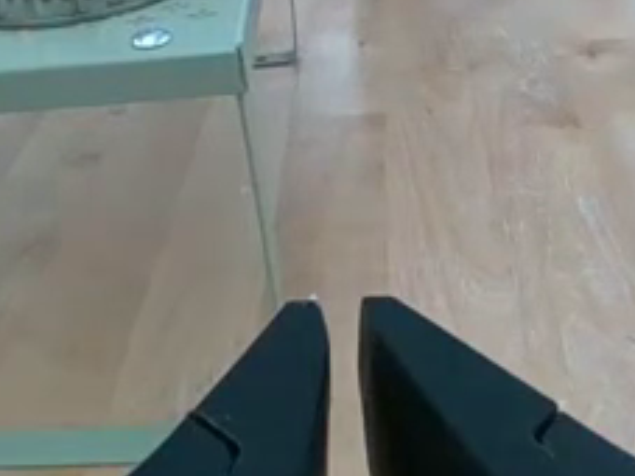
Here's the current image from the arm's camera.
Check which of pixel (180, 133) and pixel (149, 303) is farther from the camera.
Pixel (180, 133).
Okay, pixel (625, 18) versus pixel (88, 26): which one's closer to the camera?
Pixel (88, 26).
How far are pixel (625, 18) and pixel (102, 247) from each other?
34.7 centimeters.
